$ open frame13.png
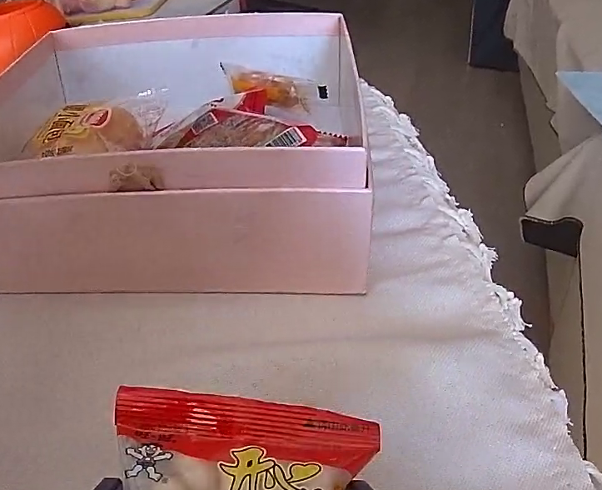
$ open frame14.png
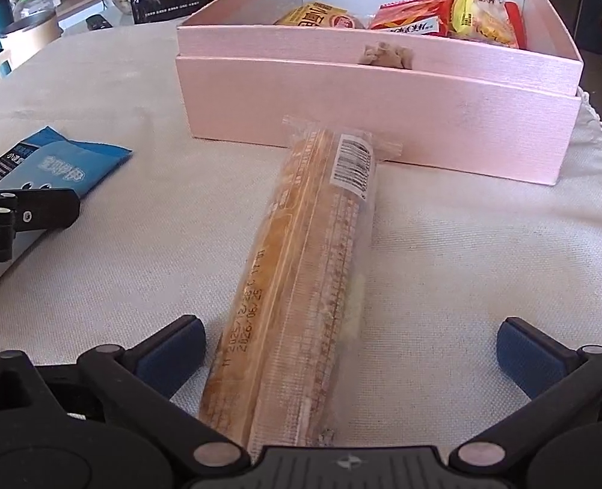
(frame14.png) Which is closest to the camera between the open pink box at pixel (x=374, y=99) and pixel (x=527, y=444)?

pixel (x=527, y=444)

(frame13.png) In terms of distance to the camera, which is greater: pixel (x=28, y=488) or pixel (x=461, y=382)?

pixel (x=461, y=382)

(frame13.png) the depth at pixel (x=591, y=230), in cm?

about 66.3 cm

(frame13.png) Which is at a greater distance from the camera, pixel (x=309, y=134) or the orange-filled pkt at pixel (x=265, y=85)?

the orange-filled pkt at pixel (x=265, y=85)

